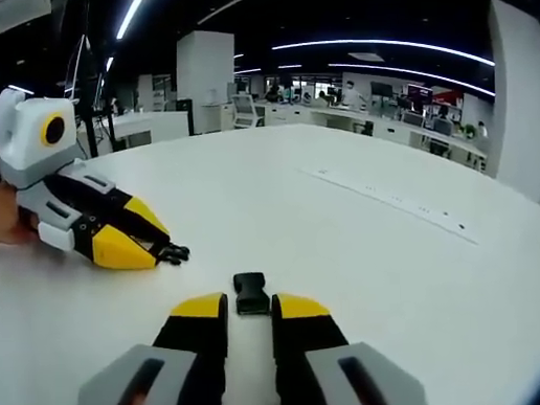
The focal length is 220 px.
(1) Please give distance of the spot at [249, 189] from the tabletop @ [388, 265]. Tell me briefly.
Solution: Estimated: 0.187 m.
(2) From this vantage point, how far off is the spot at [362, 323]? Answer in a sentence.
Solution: Its depth is about 0.112 m.
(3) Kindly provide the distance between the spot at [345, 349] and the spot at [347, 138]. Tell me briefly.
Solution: Looks like 0.700 m.
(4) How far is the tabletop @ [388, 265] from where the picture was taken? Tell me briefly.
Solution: Looks like 0.159 m.
